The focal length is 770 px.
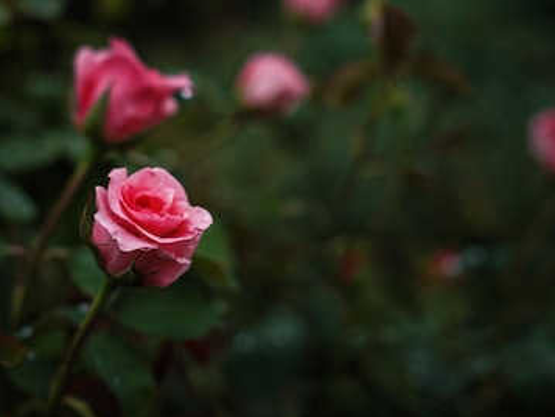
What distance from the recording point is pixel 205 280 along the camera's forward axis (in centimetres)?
61

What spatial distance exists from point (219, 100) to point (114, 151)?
351mm

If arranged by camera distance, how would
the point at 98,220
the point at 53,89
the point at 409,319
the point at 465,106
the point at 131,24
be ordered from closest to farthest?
1. the point at 98,220
2. the point at 53,89
3. the point at 409,319
4. the point at 465,106
5. the point at 131,24

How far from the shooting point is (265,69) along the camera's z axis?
78cm

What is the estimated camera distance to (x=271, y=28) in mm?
2449

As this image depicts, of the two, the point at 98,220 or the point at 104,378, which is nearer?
the point at 98,220

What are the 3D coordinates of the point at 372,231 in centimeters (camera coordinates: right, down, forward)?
(12, 3, 100)

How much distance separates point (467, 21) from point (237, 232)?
145 cm

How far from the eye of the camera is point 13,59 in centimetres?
91

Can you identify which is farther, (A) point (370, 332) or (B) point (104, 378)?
(A) point (370, 332)

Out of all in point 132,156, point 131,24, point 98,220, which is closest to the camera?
point 98,220

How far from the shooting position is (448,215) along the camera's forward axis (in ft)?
5.10

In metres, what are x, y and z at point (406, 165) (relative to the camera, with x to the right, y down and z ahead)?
(0.14, -0.05, 0.85)

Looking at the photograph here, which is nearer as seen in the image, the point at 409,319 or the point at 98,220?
the point at 98,220

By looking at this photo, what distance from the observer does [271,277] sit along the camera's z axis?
885mm

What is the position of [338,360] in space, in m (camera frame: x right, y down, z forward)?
(0.07, 0.17, 0.86)

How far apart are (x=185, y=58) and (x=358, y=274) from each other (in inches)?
61.1

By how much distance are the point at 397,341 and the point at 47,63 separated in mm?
1867

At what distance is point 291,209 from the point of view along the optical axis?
838mm

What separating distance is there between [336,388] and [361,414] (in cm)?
5

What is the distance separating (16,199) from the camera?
0.63 m

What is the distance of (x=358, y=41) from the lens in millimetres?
2081

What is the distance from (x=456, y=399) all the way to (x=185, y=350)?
44cm
